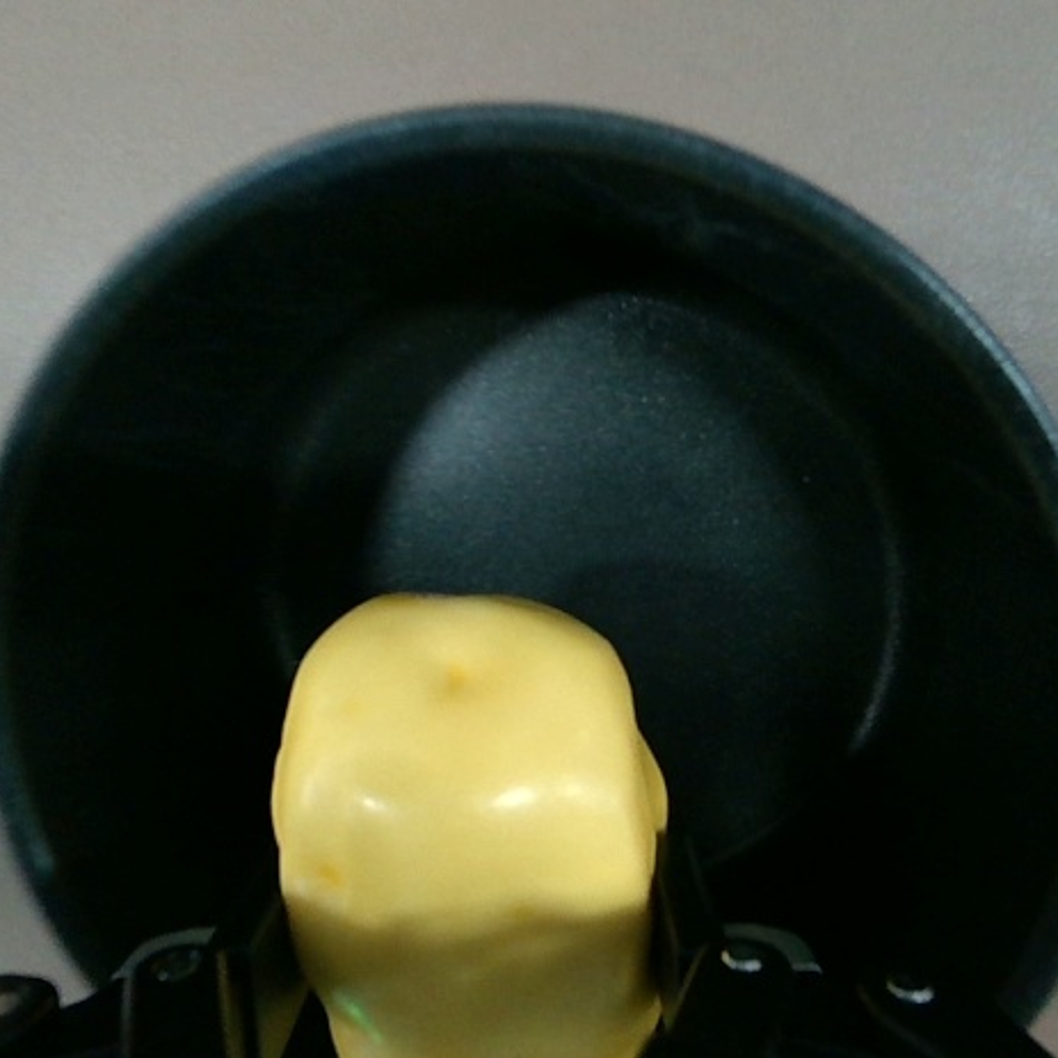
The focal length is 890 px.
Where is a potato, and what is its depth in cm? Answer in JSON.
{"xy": [469, 835], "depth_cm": 12.7}
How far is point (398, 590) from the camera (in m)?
0.217
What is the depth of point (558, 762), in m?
0.131
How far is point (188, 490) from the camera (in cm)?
17.4
